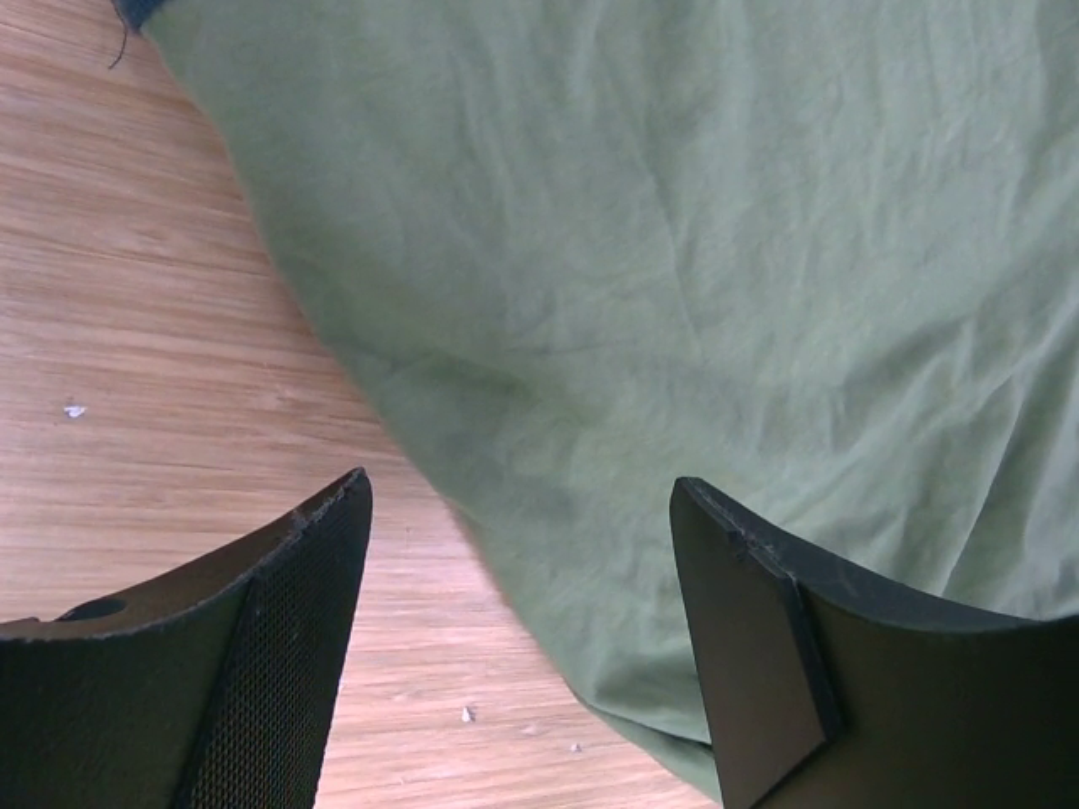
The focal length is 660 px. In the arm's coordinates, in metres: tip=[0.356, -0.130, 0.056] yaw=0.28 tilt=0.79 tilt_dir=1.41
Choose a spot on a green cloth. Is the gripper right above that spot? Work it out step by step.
Green cloth: pixel (616, 248)
Spot straight below the gripper: (467, 448)
Error right in the image ~ 0.045 m
Error up in the image ~ 0.056 m
Image right, in the arm's axes = (cos(yaw), sin(yaw)) = (cos(0.28), sin(0.28)) = (0.961, 0.276)
Image up, in the arm's axes = (-sin(yaw), cos(yaw)) = (-0.276, 0.961)
Move = error right * image right + error up * image up = 0.045 * (0.961, 0.276) + 0.056 * (-0.276, 0.961) = (0.028, 0.066) m
Target = tip + move = (0.356, -0.130) + (0.028, 0.066) = (0.384, -0.064) m
Length of the move = sqrt(0.028**2 + 0.066**2) = 0.072 m
Lined up (within 0.02 m)? 0.072 >= 0.02, so no
